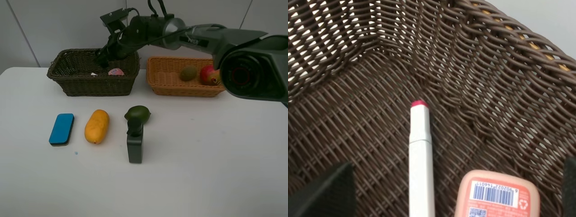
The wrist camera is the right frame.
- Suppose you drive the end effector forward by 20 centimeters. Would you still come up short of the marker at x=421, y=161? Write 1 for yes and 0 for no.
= 0
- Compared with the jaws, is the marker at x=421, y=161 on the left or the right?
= left
